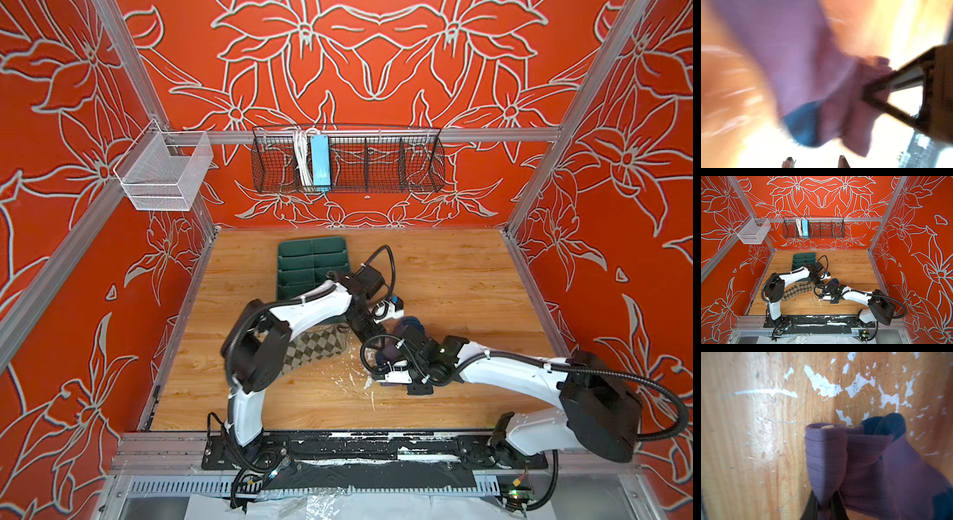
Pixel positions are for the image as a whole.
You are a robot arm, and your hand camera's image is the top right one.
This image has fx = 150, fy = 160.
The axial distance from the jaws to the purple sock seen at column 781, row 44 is 0.08 m.
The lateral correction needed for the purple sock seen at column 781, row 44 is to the left.
